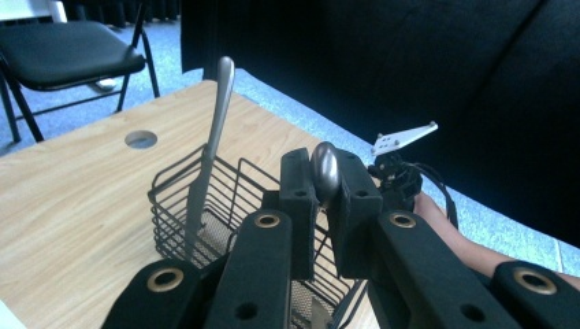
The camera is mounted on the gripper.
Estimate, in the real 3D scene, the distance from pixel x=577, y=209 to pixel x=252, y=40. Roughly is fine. ~63 inches
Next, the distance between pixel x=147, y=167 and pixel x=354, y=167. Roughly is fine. ~17 inches
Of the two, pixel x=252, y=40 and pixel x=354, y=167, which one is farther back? pixel x=252, y=40
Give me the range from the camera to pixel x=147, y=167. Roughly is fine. ~18 inches
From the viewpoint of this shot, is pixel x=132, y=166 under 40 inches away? yes
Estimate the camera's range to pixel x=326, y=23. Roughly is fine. ~52 inches
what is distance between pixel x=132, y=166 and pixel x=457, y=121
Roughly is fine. ~47 inches
